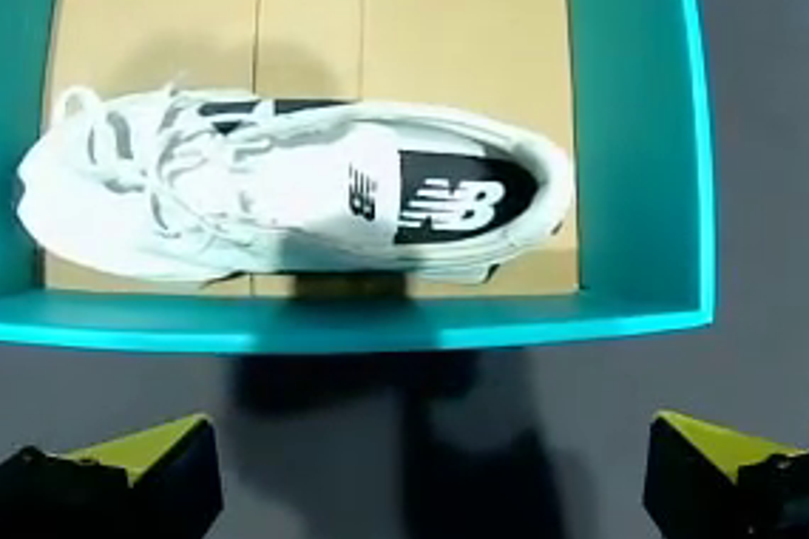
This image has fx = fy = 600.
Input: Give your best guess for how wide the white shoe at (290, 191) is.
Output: approx. 3.1 inches
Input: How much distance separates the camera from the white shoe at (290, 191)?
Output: approx. 10.5 inches
